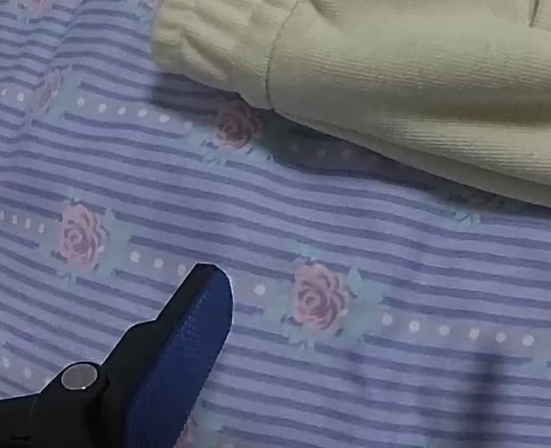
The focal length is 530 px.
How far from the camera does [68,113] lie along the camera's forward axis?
0.195 metres

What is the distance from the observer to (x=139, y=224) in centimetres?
17.7

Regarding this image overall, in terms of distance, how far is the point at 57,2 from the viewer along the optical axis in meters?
0.212

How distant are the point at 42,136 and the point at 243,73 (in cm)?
9.5

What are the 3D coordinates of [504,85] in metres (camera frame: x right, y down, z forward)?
(0.064, -0.038, 0.133)

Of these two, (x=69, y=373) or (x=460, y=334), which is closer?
(x=69, y=373)

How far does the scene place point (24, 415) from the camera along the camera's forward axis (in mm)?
81

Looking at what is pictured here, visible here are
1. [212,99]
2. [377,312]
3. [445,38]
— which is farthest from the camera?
[212,99]

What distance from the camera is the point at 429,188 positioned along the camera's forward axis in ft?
0.534

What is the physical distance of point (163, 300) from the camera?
0.557ft

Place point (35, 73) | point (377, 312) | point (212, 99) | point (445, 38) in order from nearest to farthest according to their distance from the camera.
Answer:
point (445, 38)
point (377, 312)
point (212, 99)
point (35, 73)

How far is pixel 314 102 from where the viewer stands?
15.3cm

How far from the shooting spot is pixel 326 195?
16.8 cm

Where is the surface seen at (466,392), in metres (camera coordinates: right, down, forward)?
(0.055, 0.053, 0.148)

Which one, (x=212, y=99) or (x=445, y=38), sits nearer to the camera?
(x=445, y=38)

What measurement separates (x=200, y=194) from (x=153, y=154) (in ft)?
0.079

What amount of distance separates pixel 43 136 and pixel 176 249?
3.00 inches

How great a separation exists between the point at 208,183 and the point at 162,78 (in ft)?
0.151

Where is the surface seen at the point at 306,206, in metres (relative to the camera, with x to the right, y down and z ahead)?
(0.010, -0.005, 0.168)

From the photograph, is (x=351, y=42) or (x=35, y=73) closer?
(x=351, y=42)

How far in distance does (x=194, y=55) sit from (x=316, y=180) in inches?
2.21

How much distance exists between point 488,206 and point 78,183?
0.144 m

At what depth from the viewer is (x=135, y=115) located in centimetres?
18.8
